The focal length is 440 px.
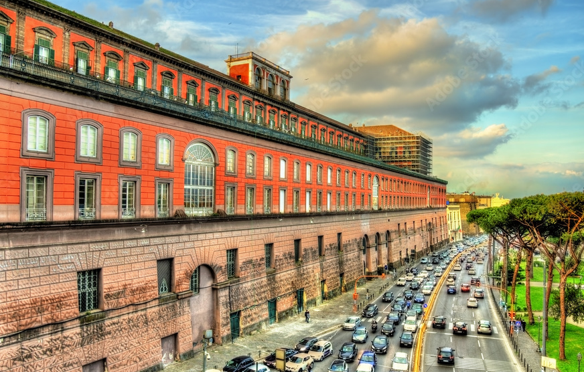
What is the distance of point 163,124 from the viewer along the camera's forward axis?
3375cm

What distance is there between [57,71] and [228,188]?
60.5 ft

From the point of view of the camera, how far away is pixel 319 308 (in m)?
55.2

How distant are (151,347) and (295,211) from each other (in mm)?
25749

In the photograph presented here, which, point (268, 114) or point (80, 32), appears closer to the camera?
point (80, 32)

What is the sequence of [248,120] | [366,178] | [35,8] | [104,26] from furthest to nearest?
[366,178] → [248,120] → [104,26] → [35,8]

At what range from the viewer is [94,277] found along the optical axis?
91.8 feet

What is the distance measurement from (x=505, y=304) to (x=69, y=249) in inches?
1952

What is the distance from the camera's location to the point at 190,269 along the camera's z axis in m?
35.3

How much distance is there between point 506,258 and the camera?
2478 inches

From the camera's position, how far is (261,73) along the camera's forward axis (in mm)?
58275

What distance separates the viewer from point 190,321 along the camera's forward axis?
115 ft

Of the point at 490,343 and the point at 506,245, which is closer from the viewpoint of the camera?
the point at 490,343

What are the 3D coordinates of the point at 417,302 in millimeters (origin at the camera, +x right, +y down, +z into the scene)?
(16500, 15386, 58132)

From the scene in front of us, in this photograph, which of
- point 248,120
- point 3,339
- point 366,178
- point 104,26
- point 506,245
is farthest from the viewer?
point 366,178

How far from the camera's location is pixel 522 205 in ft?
148

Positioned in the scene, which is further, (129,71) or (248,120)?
(248,120)

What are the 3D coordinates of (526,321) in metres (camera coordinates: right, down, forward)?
(26.70, 15.49, 50.72)

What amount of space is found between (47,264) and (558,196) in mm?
41017

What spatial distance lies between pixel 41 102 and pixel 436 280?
69.2m

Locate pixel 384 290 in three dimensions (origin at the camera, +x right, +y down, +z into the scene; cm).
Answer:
(1424, 1615, 6835)

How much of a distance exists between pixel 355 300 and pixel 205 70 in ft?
105

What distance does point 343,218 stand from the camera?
66.0 meters
